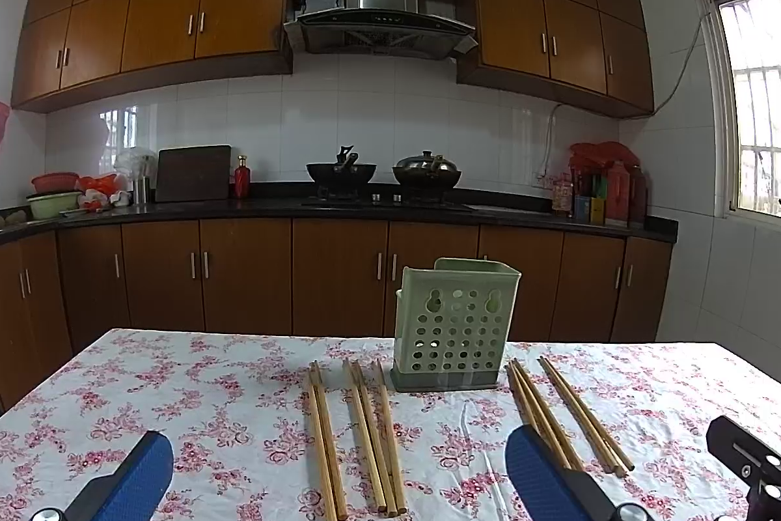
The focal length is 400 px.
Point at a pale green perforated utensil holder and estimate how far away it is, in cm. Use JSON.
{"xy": [455, 309], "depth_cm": 41.4}
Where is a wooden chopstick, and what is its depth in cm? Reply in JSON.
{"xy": [382, 386], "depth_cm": 44.3}
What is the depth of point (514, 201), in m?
2.015
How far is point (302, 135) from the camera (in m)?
1.922
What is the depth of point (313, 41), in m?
1.602
